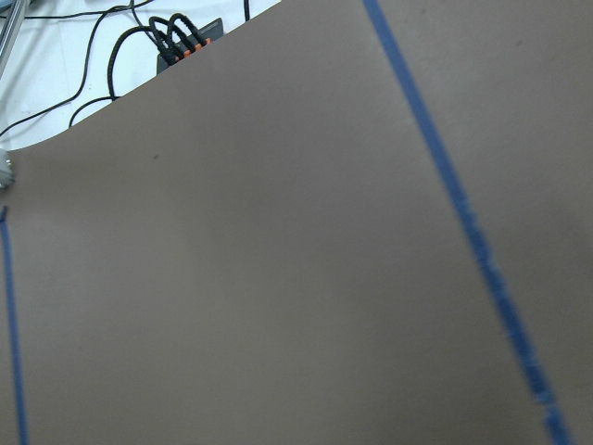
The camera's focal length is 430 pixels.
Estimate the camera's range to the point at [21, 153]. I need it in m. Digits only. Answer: 0.433
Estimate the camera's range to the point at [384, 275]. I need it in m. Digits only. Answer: 0.289
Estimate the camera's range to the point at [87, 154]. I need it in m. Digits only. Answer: 0.407
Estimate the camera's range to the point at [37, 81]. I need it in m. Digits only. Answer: 0.620
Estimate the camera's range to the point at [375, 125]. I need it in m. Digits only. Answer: 0.314
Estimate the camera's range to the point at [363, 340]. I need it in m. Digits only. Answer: 0.285
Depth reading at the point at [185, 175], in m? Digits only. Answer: 0.363
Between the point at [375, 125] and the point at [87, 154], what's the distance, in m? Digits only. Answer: 0.273
